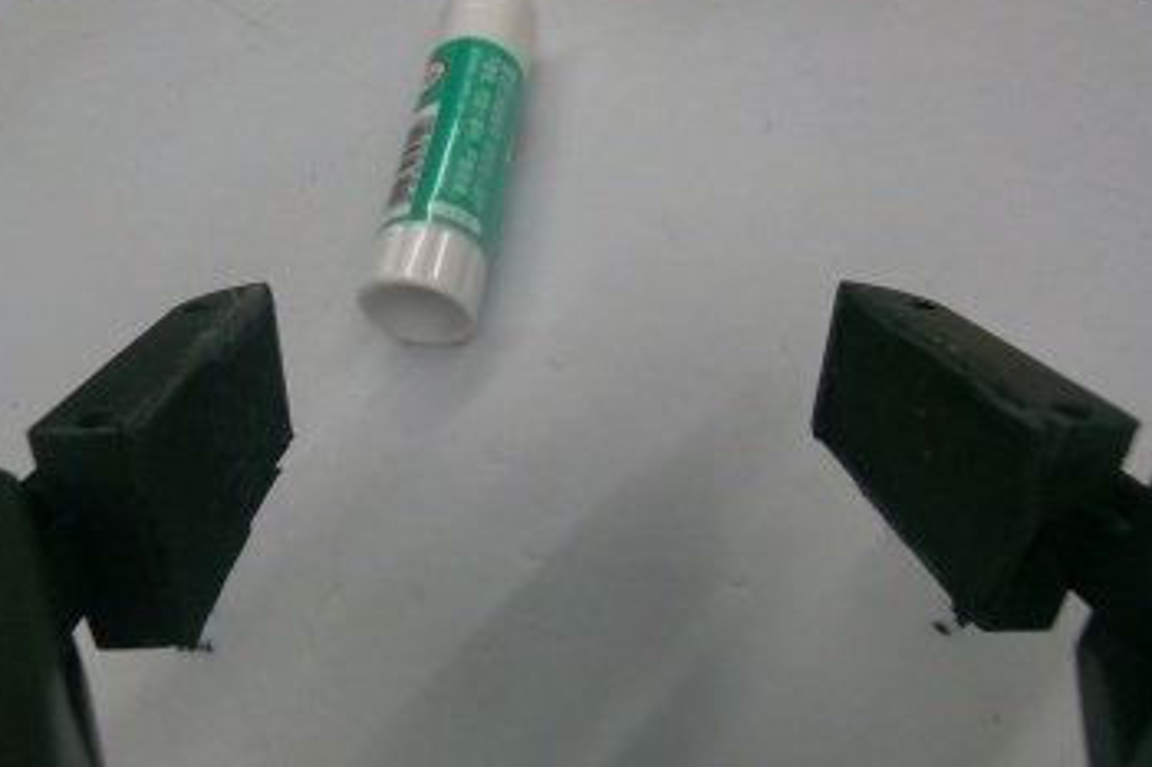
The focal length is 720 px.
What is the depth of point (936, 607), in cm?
11.3
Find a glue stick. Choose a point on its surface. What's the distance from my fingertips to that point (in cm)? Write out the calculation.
Where the fingertips would meet: at (549, 342), depth ≈ 10.8 cm
Glue stick: at (452, 166), depth ≈ 15.3 cm
Forward = object depth - fingertip depth = 15.3 - 10.8 = 4.5 cm
Right of the fingertips ≈ -1.9 cm
Down from the fingertips ≈ -4.0 cm
Total distance = sqrt(forward^2 + right^2 + down^2) = sqrt(4.5^2 + (-1.9)^2 + (-4.0)^2) = 6.3 cm
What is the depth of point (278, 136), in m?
0.210
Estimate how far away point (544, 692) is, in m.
0.121
